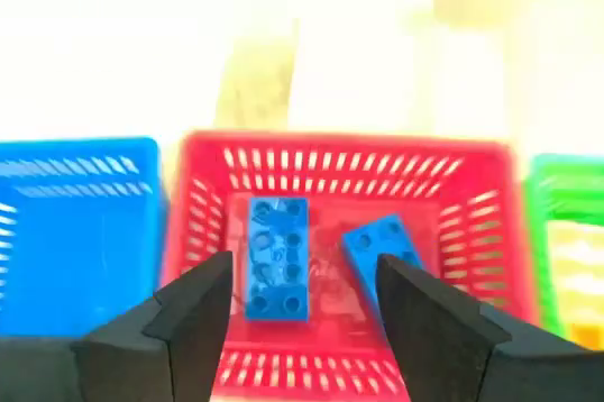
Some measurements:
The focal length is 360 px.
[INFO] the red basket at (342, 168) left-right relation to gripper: right
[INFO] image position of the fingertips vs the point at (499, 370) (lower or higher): higher
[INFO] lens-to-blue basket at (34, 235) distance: 22 cm
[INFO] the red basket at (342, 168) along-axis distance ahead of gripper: 8 cm
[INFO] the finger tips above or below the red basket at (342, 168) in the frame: below
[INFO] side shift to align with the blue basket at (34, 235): left: 16 cm
